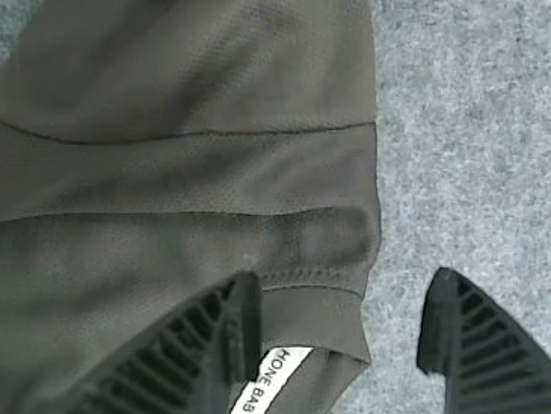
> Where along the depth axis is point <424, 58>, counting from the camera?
about 8.6 inches
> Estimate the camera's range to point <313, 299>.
about 8.3 inches
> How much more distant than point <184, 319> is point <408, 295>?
about 4.2 inches
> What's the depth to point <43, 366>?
about 8.2 inches
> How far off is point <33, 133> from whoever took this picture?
about 8.0 inches
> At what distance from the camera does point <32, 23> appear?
about 8.8 inches
